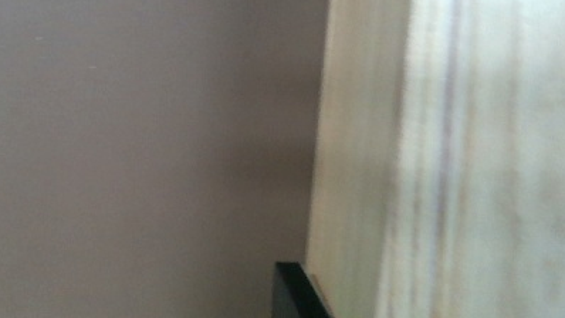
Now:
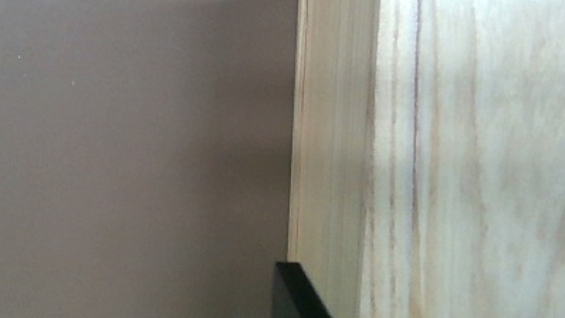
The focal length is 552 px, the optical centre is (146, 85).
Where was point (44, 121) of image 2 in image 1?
[62, 104]
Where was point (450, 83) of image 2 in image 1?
[488, 83]
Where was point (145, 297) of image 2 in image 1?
[157, 288]
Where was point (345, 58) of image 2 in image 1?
[375, 53]
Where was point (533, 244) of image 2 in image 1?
out of view
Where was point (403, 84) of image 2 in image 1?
[436, 82]
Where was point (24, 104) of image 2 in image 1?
[42, 86]
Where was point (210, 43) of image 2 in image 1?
[235, 31]
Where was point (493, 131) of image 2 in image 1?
[533, 137]
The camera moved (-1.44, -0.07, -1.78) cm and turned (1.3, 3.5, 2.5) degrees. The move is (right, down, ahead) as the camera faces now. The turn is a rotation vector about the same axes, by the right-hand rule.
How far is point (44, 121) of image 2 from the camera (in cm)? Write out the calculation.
In image 1: (62, 104)
Lens distortion: small
With the camera's turn undone = (62, 104) rotated by (-1.3, -3.5, -2.5) degrees = (28, 121)
Parallax in x = 28 − 44 = -16 px
Pixels from centre = 28 − 146 = -118 px
Depth = (focal length × move right − pixels from centre × move ahead) / parallax = (552 × (-1.44) − (-118) × (-1.78)) / (-16) = (-794.88 − 210.04) / (-16) = -1004.92 / (-16) = 62.8 cm
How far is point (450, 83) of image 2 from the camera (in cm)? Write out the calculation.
In image 1: (488, 83)
Lens distortion: small
With the camera's turn undone = (488, 83) rotated by (-1.3, -3.5, -2.5) degrees = (443, 82)
Parallax in x = 443 − 450 = -7 px, too small to triangulate
Depth ≈ 40.7 cm
